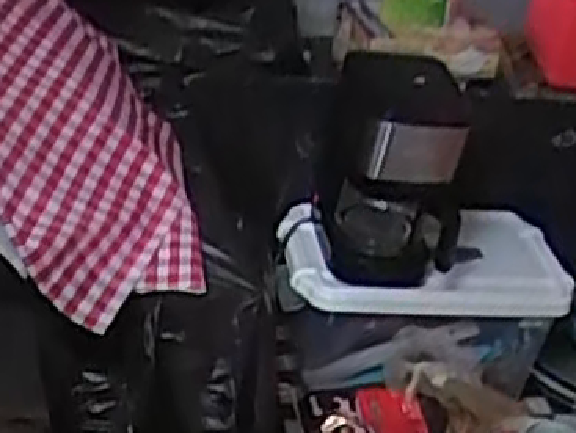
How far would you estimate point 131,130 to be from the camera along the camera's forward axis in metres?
1.219

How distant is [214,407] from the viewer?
1117mm

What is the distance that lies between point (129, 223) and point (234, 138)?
1.233ft

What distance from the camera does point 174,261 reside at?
1102mm

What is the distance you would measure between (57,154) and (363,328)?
539mm

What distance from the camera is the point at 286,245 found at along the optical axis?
1506 mm

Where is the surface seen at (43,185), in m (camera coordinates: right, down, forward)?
(-0.250, -0.033, 1.055)

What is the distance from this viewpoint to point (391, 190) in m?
1.345

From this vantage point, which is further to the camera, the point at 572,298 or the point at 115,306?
the point at 572,298

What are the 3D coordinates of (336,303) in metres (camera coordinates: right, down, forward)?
(0.063, 0.115, 1.385)

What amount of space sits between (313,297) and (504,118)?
0.388 m

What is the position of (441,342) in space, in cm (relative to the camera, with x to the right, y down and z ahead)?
(20.5, 17.1, 142.8)

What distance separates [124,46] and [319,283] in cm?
43.7

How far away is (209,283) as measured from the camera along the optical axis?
3.593ft

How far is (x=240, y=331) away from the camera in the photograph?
110.9 cm

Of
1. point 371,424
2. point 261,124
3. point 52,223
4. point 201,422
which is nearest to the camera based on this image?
point 52,223

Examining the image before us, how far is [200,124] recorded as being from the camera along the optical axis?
145.3cm

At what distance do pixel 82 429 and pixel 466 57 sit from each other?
866 mm

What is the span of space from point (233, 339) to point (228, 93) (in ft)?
1.706

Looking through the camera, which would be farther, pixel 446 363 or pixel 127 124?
pixel 446 363

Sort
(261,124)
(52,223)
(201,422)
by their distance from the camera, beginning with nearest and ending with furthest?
(52,223), (201,422), (261,124)

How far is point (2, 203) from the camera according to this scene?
1.001 metres
